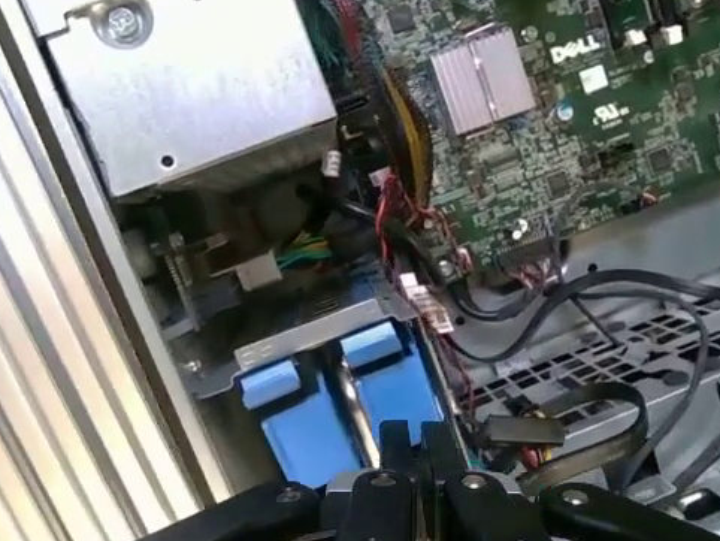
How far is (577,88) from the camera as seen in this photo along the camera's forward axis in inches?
12.19

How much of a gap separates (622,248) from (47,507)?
0.36 metres

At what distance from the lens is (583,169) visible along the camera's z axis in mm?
314

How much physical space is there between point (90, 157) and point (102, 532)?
278 mm

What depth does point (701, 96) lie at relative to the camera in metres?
0.32

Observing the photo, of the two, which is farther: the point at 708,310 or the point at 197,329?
the point at 708,310

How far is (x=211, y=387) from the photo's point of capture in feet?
0.58

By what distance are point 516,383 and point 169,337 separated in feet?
0.67

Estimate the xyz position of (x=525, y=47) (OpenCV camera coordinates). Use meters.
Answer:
(0.086, -0.116, 0.305)

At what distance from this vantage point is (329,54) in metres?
0.27

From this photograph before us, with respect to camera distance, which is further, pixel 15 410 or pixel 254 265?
pixel 15 410

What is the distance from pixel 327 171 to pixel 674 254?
207 mm

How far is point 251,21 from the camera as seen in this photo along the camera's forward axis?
0.502 ft

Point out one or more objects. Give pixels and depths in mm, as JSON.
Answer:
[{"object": "green motherboard", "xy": [551, 73], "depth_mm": 307}]

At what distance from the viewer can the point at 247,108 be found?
15.5cm

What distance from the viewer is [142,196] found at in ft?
0.55

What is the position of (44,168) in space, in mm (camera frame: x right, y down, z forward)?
(-170, -55, 320)

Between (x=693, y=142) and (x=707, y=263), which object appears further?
(x=707, y=263)
